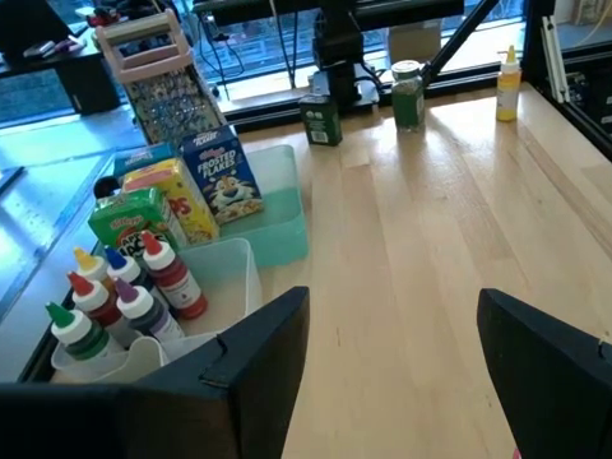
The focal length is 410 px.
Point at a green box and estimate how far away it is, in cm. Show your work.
Position in the image: (130, 212)
Edge pixels: (129, 192), (142, 254)
Apparent size = sqrt((142 - 129)^2 + (254 - 192)^2) = 63 px
Real size ≈ 6.9 cm
Distance from the camera = focal length * real size / apparent size = 410 * 6.9 / 63 = 44.9 cm
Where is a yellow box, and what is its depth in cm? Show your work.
Position in the image: (165, 176)
Edge pixels: (143, 168), (218, 227)
Apparent size = sqrt((218 - 143)^2 + (227 - 168)^2) = 95 px
Real size ≈ 11.8 cm
Distance from the camera = focal length * real size / apparent size = 410 * 11.8 / 95 = 50.9 cm
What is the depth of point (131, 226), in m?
0.451
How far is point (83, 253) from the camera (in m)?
0.418
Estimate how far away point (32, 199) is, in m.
2.438
